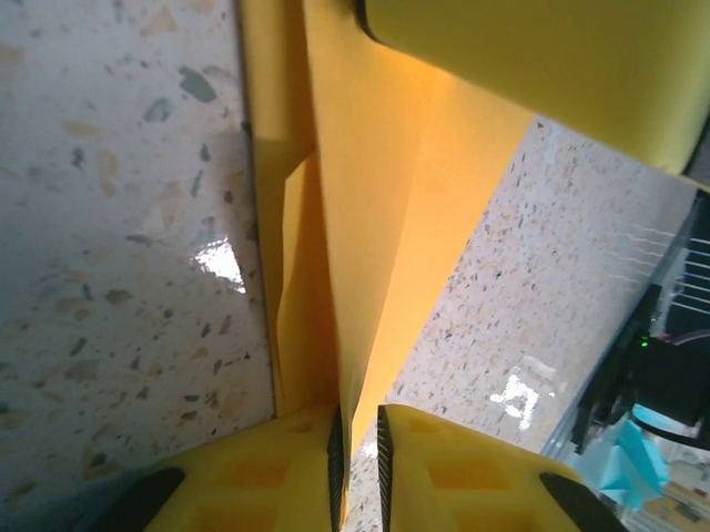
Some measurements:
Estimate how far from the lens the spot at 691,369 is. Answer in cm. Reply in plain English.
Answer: The image puts the spot at 691,369 at a depth of 35.5 cm.
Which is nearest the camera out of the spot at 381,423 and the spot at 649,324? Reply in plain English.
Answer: Looking at the spot at 381,423 and the spot at 649,324, the camera sits closer to the spot at 381,423.
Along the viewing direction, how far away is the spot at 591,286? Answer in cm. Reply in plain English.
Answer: From the viewpoint of this photo, the spot at 591,286 is 24.6 cm away.
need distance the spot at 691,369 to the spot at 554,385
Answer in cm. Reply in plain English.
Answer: The spot at 554,385 lies at a distance from the spot at 691,369 of about 19.4 cm.
